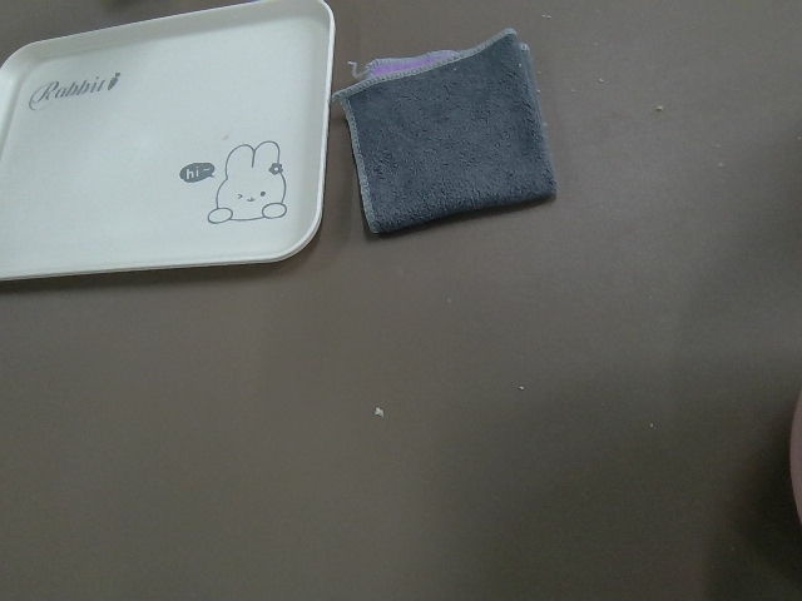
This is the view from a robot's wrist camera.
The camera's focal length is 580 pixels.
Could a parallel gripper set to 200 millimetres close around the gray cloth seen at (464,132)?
Yep.
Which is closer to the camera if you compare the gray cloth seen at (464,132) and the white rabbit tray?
The gray cloth.
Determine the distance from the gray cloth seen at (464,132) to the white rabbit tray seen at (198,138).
204 millimetres.
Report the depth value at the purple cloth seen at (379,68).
409 millimetres.
